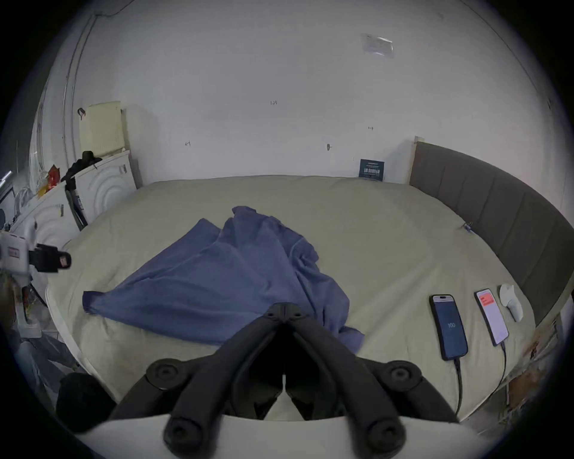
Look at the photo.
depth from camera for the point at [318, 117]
34.3 inches
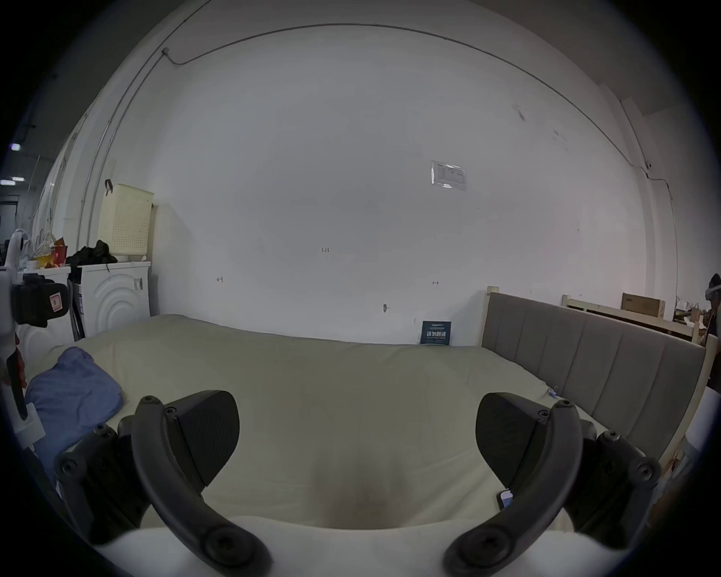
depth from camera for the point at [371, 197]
42.1 inches
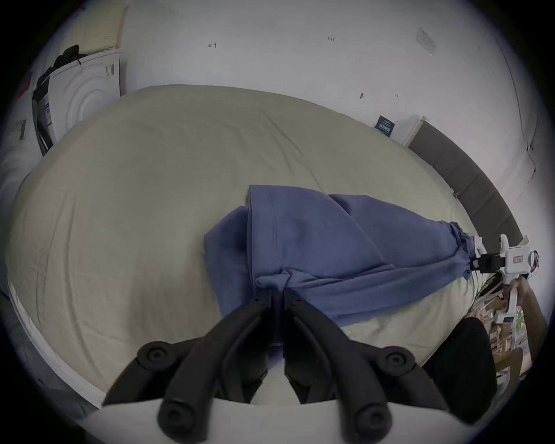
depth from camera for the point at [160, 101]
14.0 inches
